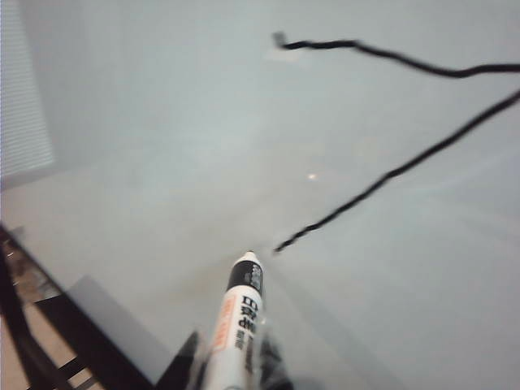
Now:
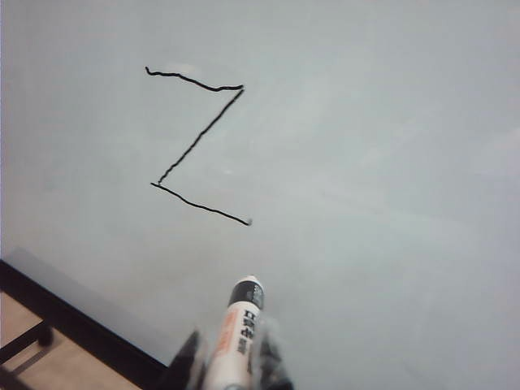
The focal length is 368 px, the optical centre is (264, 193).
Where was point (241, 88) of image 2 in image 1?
out of view
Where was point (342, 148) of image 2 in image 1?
out of view
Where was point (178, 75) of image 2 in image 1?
[351, 46]
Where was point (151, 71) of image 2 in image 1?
[288, 41]
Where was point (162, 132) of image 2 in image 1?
[300, 164]
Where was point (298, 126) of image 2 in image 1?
out of view
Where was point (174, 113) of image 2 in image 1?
[332, 129]
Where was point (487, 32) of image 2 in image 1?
out of view
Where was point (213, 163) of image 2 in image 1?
[417, 240]
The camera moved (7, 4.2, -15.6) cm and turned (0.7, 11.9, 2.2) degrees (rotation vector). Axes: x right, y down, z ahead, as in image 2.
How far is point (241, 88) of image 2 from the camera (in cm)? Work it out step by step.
Same point in image 1: out of view, so can't triangulate
Estimated depth ~ 26.8 cm
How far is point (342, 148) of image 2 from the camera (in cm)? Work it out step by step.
Same point in image 1: out of view, so can't triangulate
Estimated depth ~ 24.4 cm
